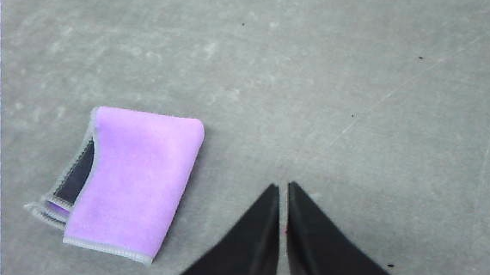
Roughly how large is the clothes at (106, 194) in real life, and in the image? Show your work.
Actual span ≈ 12.4 cm
Opposite edges: (86, 247), (140, 112)
Apparent span = √((140 - 86)² + (247 - 112)²) = 145 px
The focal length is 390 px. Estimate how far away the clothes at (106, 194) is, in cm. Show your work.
Distance from the camera = focal length · actual span / apparent span = 390 · 12.4 / 145 = 33.4 cm
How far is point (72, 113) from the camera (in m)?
0.424
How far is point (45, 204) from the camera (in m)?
0.338
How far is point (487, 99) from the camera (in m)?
0.423
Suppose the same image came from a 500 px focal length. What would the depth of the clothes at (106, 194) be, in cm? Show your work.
Distance from the camera = focal length · actual span / apparent span = 500 · 12.4 / 145 = 42.8 cm
